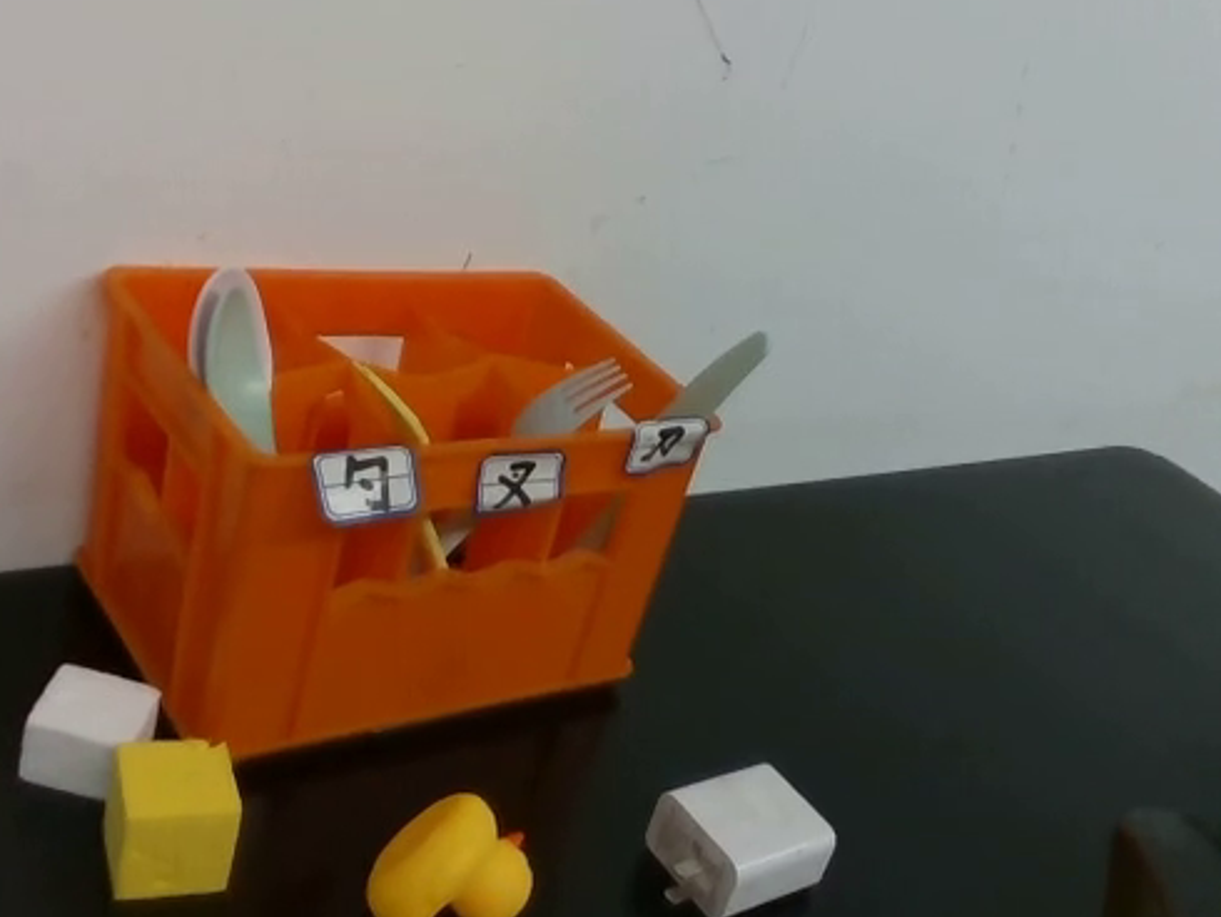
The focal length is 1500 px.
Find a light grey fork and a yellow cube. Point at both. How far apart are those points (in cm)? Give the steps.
Light grey fork: pixel (594, 387), depth: about 60.7 cm
Yellow cube: pixel (173, 816), depth: about 47.4 cm
Difference in the image plane: about 19.6 cm
Depth difference = 60.7 - 47.4 = 13.3 cm
Distance = sqrt(difference in the image plane^2 + depth difference^2) = sqrt(19.6^2 + 13.3^2) = 23.7 cm
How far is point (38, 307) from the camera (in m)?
0.55
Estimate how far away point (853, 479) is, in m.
0.91
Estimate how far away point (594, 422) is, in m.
0.61
